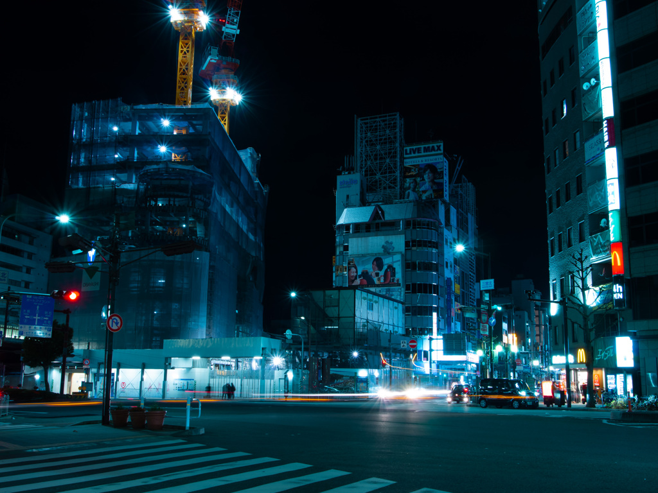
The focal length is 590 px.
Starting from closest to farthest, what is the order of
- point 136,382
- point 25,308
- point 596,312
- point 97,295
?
1. point 25,308
2. point 596,312
3. point 136,382
4. point 97,295

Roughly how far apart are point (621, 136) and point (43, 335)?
40.7 metres

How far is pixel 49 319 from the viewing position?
35688 mm

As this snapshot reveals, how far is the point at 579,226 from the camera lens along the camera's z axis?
163 ft

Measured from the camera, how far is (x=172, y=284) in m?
71.5

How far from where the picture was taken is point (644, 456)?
1406cm

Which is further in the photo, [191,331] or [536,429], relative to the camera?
[191,331]

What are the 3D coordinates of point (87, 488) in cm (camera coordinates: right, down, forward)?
(-411, 411, 1000)

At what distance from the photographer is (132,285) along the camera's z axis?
234 ft

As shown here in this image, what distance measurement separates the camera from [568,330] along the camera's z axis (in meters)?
53.2

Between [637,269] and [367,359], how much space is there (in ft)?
119

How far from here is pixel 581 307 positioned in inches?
1837

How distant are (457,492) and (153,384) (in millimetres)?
54845

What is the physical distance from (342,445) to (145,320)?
58.6 m

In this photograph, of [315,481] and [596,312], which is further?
[596,312]

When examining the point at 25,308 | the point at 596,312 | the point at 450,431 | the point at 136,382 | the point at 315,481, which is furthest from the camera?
the point at 136,382

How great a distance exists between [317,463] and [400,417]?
15.4 metres

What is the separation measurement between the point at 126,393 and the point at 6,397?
34.8m

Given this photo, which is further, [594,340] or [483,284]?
[483,284]

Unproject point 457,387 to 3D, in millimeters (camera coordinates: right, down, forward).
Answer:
(10630, 11638, 48531)

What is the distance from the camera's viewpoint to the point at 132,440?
16891mm

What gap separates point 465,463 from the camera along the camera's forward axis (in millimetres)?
12727

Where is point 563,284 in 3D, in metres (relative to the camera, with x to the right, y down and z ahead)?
(20.93, 3.41, 52.41)
